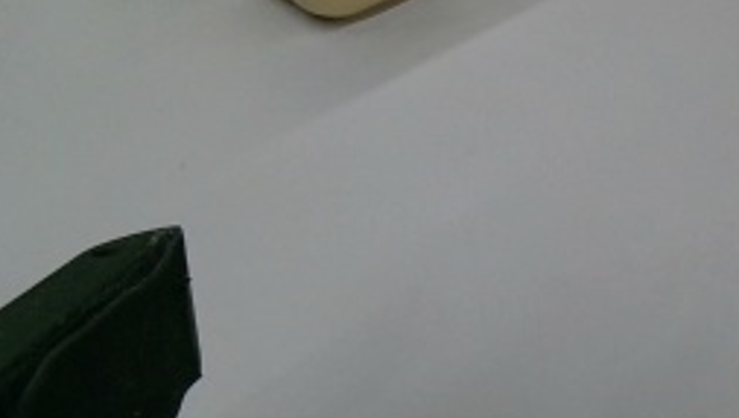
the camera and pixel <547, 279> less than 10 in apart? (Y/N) Y
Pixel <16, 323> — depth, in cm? about 7.2 cm
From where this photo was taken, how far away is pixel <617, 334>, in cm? about 17.2 cm
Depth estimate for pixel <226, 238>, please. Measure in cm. about 22.2 cm
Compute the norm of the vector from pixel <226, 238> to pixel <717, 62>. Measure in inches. about 8.2 in
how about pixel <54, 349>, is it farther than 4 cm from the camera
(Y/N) Y
